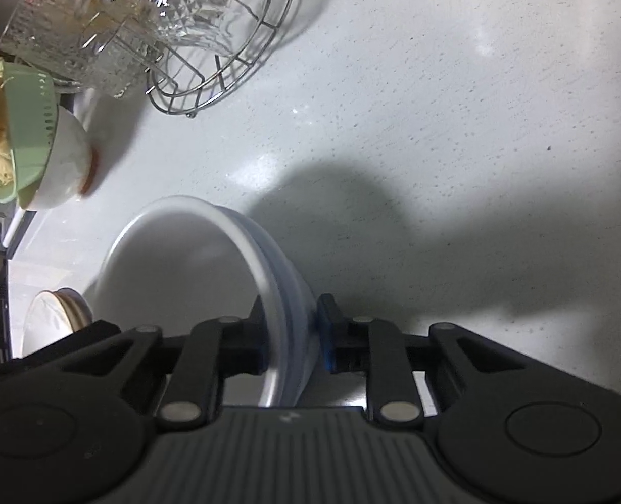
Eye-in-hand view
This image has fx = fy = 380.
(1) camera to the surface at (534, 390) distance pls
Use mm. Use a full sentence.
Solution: Measured from the camera, the surface at (534, 390) is 60 mm away.
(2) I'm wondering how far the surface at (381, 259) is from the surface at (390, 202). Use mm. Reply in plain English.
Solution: Straight-line distance, the surface at (390, 202) to the surface at (381, 259): 28 mm.
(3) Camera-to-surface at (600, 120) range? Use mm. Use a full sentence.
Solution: The distance between the lens and the surface at (600, 120) is 122 mm.
